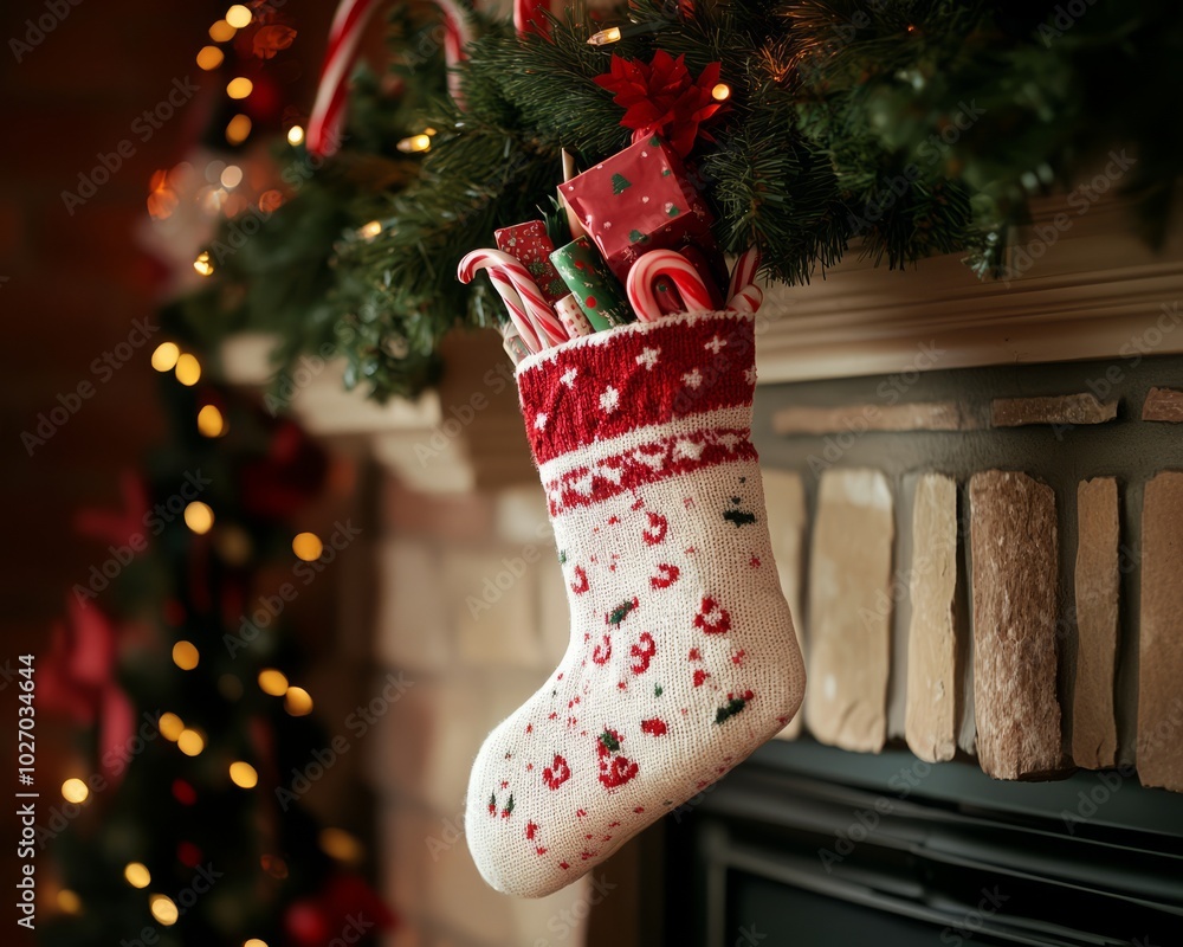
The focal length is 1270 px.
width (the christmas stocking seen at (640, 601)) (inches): 6
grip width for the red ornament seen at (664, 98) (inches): 3
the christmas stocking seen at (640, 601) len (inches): 16
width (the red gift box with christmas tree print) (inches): 3
